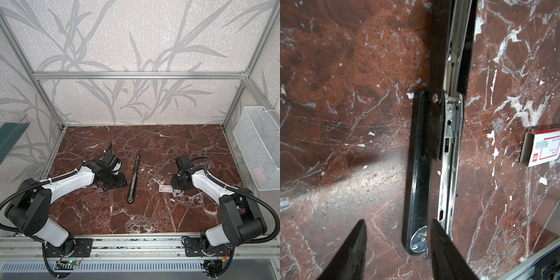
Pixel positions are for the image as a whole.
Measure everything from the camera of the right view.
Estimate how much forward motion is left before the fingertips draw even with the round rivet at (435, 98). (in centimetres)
4.8 centimetres

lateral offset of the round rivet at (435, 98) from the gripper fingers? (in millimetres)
28 millimetres to the right

